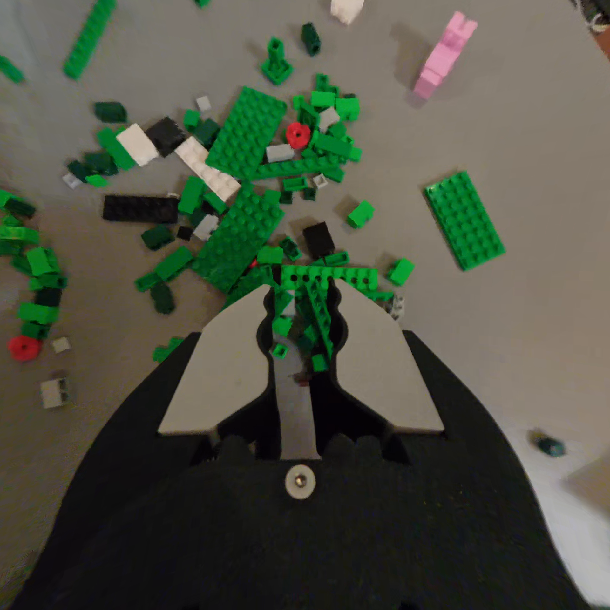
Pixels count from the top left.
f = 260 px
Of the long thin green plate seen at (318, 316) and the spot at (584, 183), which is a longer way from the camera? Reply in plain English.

The spot at (584, 183) is deeper.

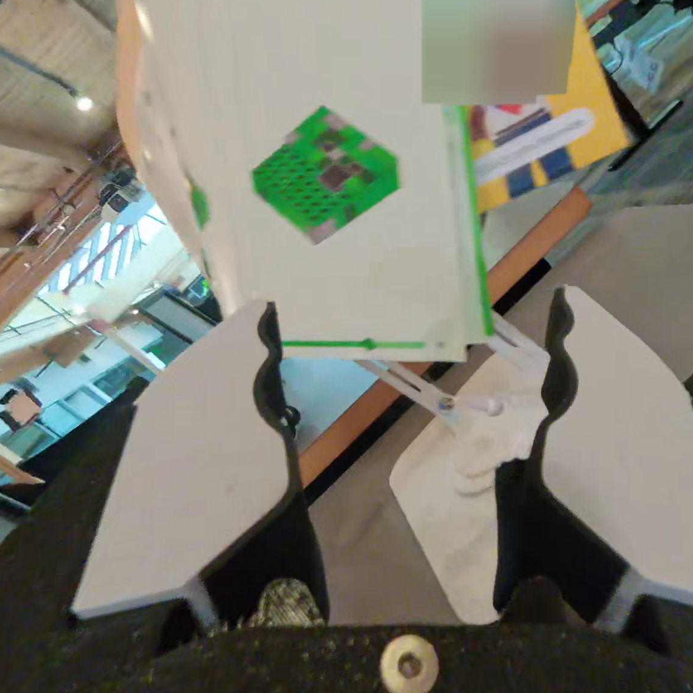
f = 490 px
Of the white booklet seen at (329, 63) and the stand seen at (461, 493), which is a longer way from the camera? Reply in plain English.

The stand is deeper.

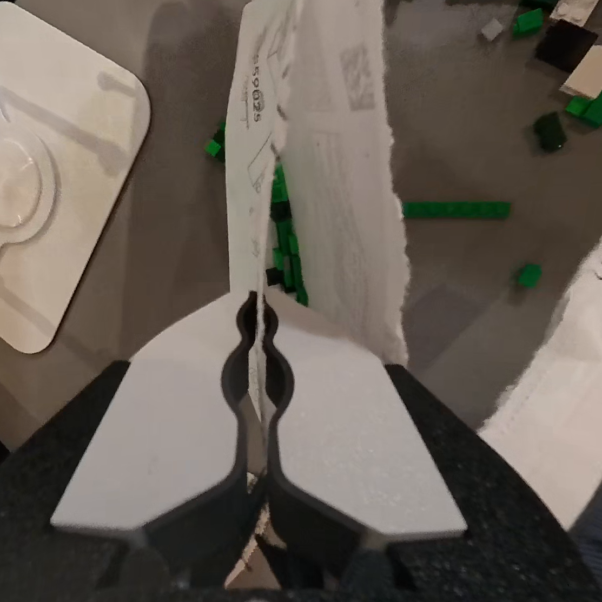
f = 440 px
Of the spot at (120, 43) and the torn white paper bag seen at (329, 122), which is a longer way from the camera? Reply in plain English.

The spot at (120, 43) is deeper.

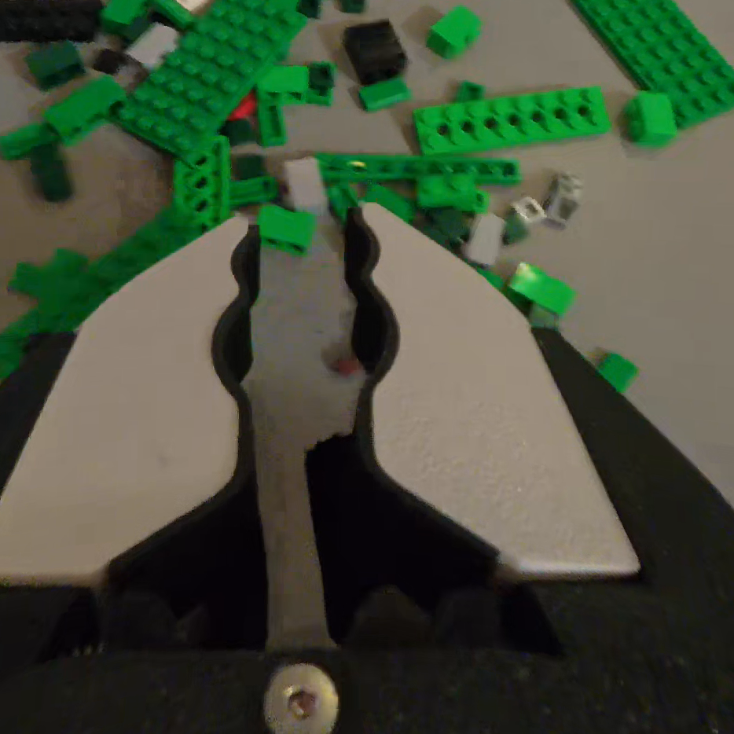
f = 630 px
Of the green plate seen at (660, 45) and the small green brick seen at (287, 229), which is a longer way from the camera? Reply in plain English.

The green plate is deeper.

